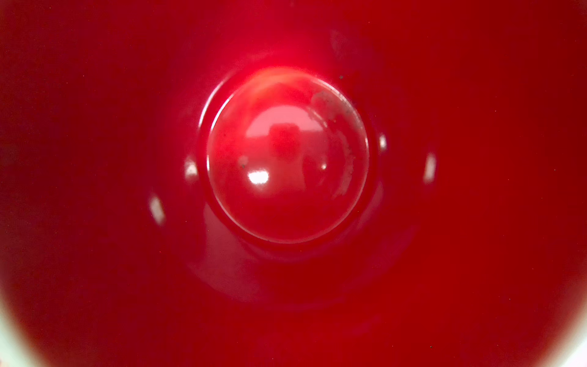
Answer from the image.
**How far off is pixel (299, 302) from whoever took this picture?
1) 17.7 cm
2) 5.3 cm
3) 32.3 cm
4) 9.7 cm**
4) 9.7 cm

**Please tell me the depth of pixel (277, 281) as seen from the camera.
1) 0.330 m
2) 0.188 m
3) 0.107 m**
3) 0.107 m

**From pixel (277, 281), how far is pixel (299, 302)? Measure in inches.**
0.6 in

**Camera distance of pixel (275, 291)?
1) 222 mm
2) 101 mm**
2) 101 mm

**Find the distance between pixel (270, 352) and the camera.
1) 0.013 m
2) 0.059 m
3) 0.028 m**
2) 0.059 m

